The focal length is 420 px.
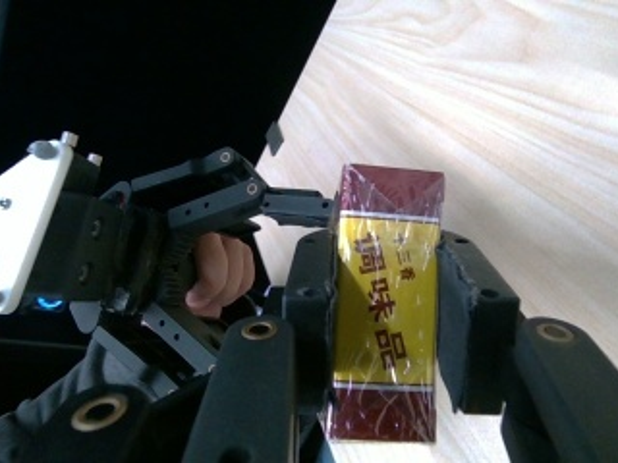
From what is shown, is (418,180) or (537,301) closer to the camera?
(418,180)

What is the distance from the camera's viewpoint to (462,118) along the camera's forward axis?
8.94 inches

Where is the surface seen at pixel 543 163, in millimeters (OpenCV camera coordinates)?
(104, -30, 177)

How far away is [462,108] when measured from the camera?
22.9 centimetres

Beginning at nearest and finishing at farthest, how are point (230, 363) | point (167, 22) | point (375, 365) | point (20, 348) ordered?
1. point (230, 363)
2. point (375, 365)
3. point (167, 22)
4. point (20, 348)

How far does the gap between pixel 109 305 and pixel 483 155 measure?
0.643 feet

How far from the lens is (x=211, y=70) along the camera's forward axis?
0.943 meters

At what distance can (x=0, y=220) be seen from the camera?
0.166m

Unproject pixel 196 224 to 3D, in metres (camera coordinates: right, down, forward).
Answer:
(-0.053, -0.003, 0.204)

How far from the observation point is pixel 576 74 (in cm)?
17.3

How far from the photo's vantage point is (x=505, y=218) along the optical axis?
0.188 metres

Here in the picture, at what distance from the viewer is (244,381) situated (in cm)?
6.0

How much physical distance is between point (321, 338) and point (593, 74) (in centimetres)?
17.0

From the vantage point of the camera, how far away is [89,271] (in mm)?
190

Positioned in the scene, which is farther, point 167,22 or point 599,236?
point 167,22

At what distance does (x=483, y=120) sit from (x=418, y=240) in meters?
0.149

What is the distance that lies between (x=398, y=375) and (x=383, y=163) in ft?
0.689

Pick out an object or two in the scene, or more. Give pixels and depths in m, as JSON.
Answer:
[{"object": "box", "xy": [385, 280], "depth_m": 0.093}]
